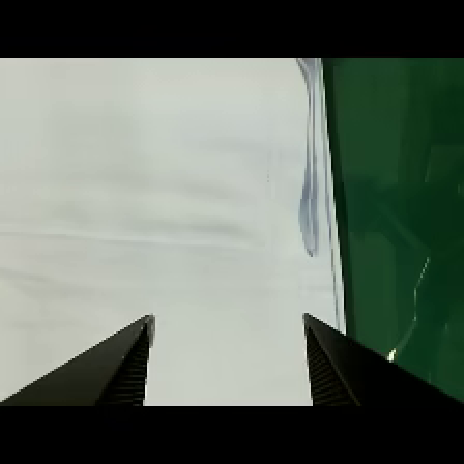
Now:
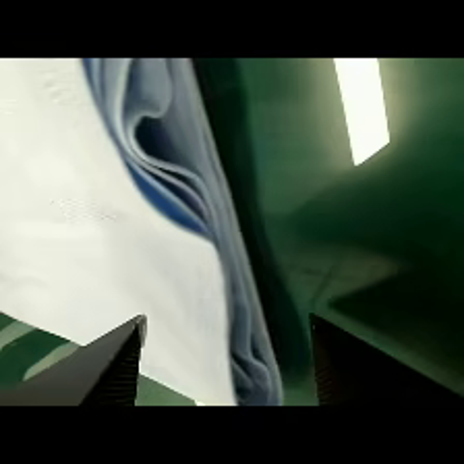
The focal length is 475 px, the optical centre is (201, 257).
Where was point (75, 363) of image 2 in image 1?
on the gripper
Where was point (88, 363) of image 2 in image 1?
on the gripper
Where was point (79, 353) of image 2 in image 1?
on the gripper
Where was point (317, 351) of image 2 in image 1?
on the gripper
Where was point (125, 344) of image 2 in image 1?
on the gripper
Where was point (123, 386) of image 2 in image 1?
on the gripper
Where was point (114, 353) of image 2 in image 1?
on the gripper
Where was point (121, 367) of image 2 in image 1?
on the gripper
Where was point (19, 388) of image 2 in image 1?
on the gripper
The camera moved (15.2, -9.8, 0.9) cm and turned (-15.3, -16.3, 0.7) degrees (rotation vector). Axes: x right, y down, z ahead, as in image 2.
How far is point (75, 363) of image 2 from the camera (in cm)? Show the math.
Match in image 1: it moves with the camera, so can't triangulate
Estimated depth ~ 12.5 cm
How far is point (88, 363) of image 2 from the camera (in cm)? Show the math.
Match in image 1: it moves with the camera, so can't triangulate
Estimated depth ~ 12.5 cm
